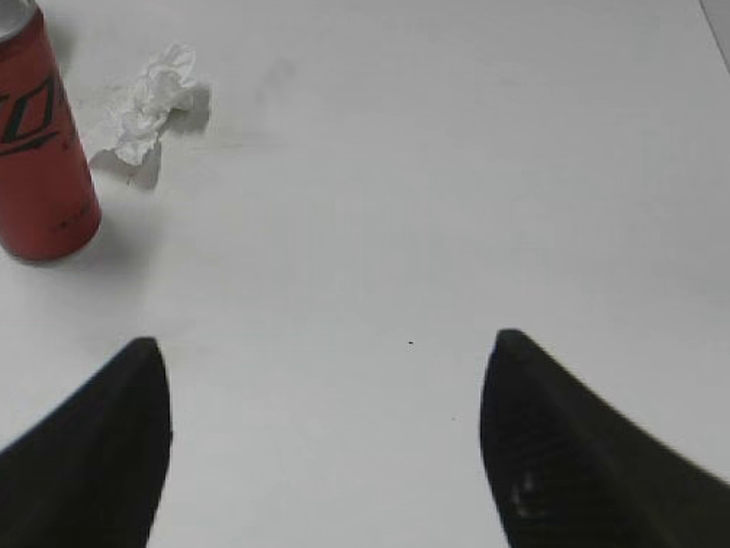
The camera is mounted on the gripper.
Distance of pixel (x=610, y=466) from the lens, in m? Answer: 0.081 m
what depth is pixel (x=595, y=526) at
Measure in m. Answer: 0.079 m
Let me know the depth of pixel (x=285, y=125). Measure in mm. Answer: 454 mm
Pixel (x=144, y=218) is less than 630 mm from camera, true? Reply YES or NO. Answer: YES
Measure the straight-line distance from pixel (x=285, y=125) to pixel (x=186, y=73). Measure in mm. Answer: 69 mm
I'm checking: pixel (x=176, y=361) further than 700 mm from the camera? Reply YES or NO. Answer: NO
